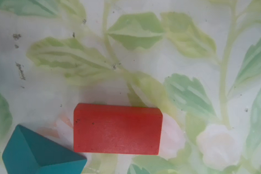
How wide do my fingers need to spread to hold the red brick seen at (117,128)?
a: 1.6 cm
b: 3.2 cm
b

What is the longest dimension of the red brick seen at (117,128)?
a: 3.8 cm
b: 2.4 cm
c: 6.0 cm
c

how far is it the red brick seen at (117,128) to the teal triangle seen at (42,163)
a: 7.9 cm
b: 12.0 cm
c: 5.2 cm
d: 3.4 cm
c

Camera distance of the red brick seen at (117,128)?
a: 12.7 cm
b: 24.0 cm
a

